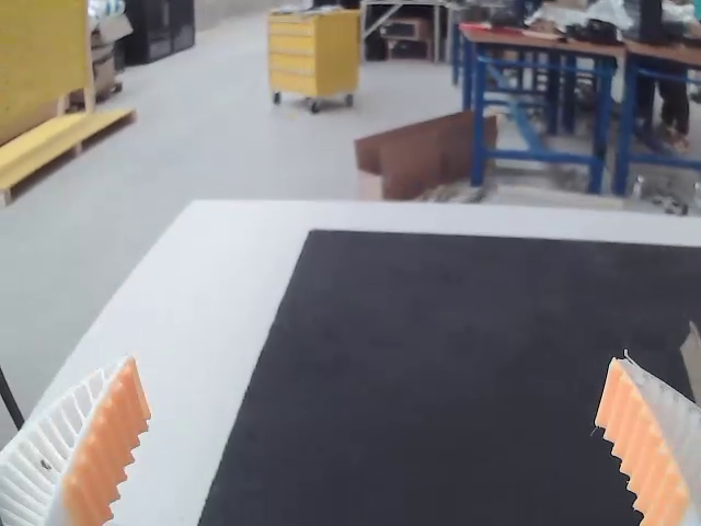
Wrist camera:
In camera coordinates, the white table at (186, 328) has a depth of 73 centimeters.
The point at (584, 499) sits 48 centimeters from the camera.
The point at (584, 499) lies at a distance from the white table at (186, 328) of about 51 centimeters.
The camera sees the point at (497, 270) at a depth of 86 centimeters.
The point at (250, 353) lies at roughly 69 centimeters from the camera.
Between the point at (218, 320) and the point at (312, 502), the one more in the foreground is the point at (312, 502).
